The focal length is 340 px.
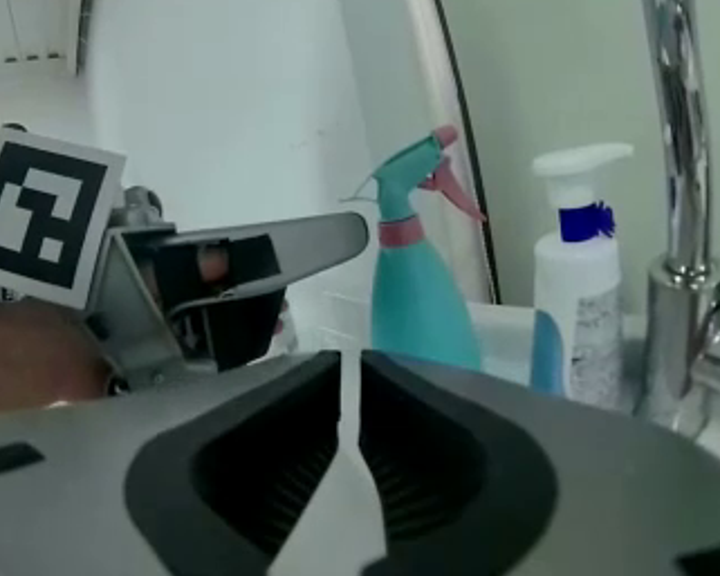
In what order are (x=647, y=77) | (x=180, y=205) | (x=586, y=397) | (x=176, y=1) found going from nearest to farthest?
1. (x=586, y=397)
2. (x=647, y=77)
3. (x=176, y=1)
4. (x=180, y=205)

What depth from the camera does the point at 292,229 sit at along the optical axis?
0.154m

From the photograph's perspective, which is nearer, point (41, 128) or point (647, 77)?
point (647, 77)

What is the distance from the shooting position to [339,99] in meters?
0.325

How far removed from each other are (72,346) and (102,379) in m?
0.021

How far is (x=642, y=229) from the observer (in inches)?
13.09

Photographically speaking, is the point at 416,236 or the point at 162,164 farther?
the point at 162,164

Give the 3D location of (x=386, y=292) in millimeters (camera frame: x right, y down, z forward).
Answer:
(18, 3, 232)

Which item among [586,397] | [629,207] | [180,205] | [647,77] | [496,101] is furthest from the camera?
[180,205]

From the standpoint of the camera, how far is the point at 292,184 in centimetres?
44.4

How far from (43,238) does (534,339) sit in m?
0.244

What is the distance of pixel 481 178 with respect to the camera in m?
0.444

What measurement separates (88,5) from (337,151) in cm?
303.7

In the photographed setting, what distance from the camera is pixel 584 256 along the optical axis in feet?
0.517

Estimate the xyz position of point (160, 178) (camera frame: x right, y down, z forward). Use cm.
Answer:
(-65.7, -32.8, 96.3)

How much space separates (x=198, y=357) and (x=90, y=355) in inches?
1.95

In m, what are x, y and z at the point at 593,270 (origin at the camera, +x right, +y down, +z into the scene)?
(0.118, -0.003, 0.157)

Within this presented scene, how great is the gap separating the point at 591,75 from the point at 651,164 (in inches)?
4.82

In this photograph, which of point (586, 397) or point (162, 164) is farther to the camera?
point (162, 164)

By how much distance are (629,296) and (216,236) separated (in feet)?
1.518

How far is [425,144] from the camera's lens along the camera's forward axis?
0.204 m

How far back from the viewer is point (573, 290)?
0.164 m

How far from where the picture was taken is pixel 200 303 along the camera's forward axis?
149 millimetres
